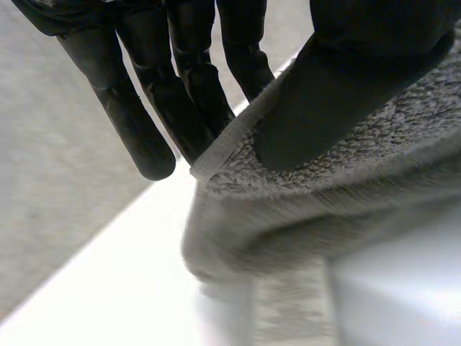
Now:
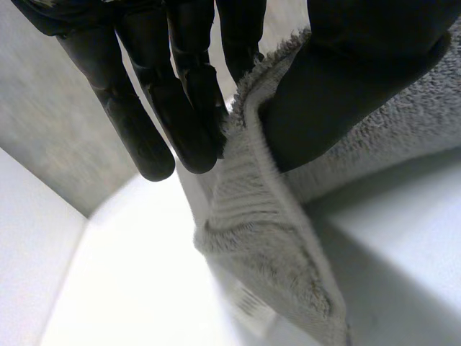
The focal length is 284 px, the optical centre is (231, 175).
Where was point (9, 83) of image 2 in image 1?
out of view
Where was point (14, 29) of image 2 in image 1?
out of view
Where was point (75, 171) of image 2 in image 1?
out of view
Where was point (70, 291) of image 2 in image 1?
out of view
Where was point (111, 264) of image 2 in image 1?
out of view
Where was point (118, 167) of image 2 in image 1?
out of view
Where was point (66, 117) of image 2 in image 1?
out of view
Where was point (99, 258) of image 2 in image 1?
out of view
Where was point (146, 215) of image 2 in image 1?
out of view
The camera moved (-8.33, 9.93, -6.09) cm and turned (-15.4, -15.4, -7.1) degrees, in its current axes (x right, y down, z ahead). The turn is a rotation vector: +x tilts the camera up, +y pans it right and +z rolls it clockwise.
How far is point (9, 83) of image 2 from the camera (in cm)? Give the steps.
In image 1: out of view, so can't triangulate
Estimated depth: about 53.0 cm
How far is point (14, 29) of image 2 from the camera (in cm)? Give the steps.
In image 1: out of view, so can't triangulate
Estimated depth: about 50.8 cm
